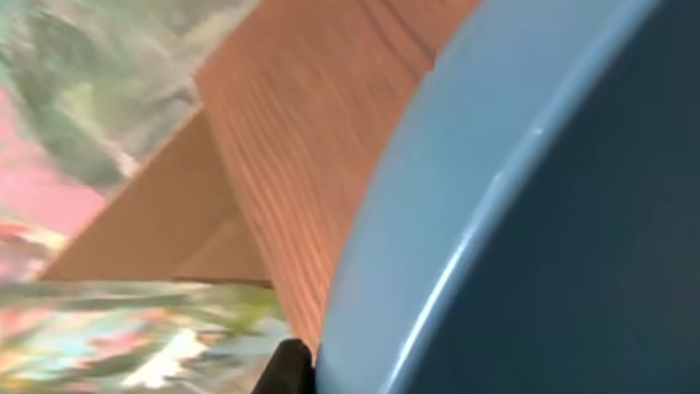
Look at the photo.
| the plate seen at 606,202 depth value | 118 mm |
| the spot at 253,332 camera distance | 1317 mm |
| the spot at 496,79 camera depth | 67 mm |
